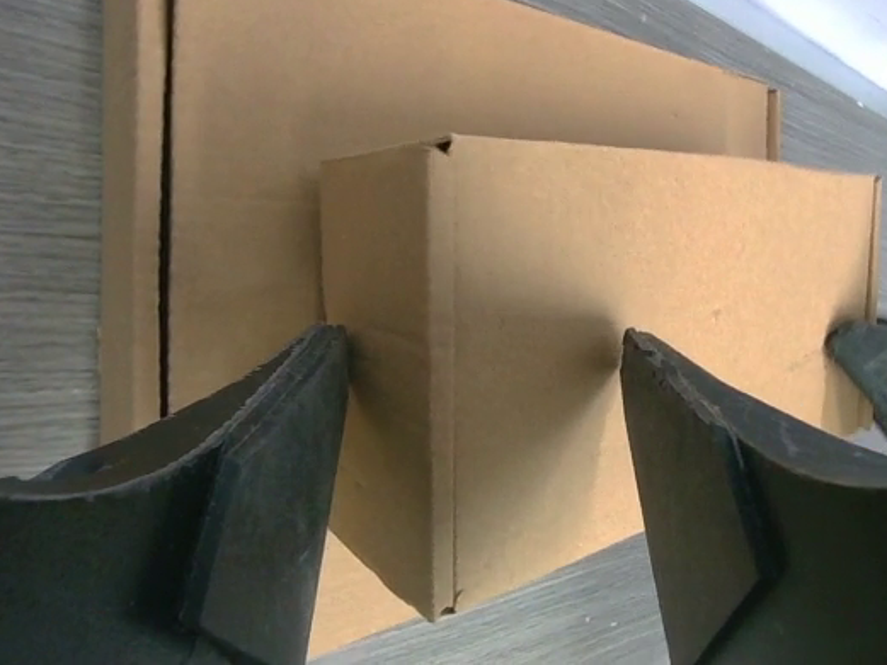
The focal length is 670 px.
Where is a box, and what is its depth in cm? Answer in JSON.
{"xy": [491, 264], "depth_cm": 13.0}
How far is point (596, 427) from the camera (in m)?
0.15
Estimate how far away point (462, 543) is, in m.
0.13
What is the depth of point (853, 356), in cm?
21.1
